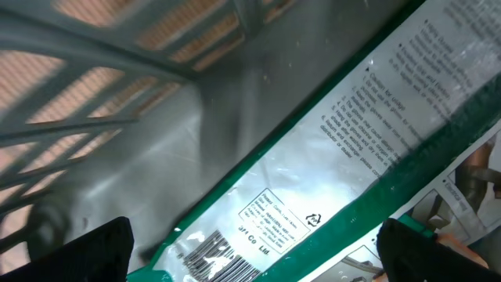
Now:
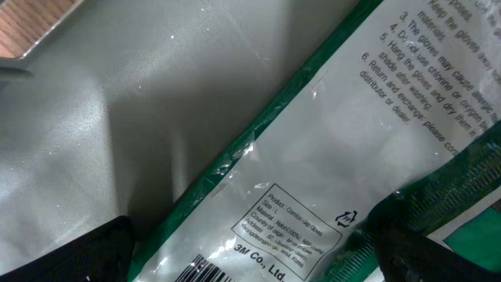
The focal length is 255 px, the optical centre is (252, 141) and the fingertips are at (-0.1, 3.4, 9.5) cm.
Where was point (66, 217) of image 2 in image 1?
[137, 203]
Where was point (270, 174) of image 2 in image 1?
[264, 182]
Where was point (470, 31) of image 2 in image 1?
[376, 108]
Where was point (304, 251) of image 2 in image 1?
[284, 238]
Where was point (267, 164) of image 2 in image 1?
[262, 177]
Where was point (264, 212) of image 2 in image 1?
[259, 205]
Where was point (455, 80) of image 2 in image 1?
[372, 133]
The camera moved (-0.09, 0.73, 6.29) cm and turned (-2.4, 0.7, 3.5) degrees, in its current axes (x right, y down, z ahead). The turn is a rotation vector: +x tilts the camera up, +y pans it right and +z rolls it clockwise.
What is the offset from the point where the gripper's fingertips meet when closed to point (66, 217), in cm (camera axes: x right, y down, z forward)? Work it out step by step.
Match in image 1: (137, 203)
Lens distortion: small
With the camera's turn undone = (137, 203) rotated by (2.4, -0.7, -3.5) degrees = (138, 199)
Disparity in x = 138 - 66 = 72 px
Pixels from centre = 138 - 252 = -114 px
Depth = (focal length * move right - pixels from centre * move ahead) / disparity = (255 * (-0.09) - (-114) * 6.29) / 72 = (-22.95 - (-717.06)) / 72 = 694.11 / 72 = 9.6 cm
Right of the camera = (x - centre x) * depth / focal length = (66 - 252) * 9.6 / 255 = -7.0 cm
Down from the camera = (y - centre y) * depth / focal length = (217 - 141) * 9.6 / 255 = 2.9 cm
From the fingertips = (right, down, depth) - fingertips = (-7.0, 2.9, 9.6) - (-0.1, 3.4, 9.5) = (-6.9, -0.5, 0.1) cm
Would the fingertips close on that exact spot? no
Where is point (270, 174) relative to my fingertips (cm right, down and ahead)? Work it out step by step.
Match in image 1: (264, 182)
Lens distortion: small
With the camera's turn undone = (264, 182) rotated by (2.4, -0.7, -3.5) degrees = (263, 170)
Disparity in x = 263 - 270 = -7 px, too small to triangulate
Depth: about 8.9 cm
Right of the camera = (x - centre x) * depth / focal length = (270 - 252) * 8.9 / 255 = 0.6 cm
Down from the camera = (y - centre y) * depth / focal length = (174 - 141) * 8.9 / 255 = 1.2 cm
From the fingertips = (right, down, depth) - fingertips = (0.6, 1.2, 8.9) - (-0.1, 3.4, 9.5) = (0.7, -2.2, -0.6) cm
Would the fingertips close on that exact spot? no
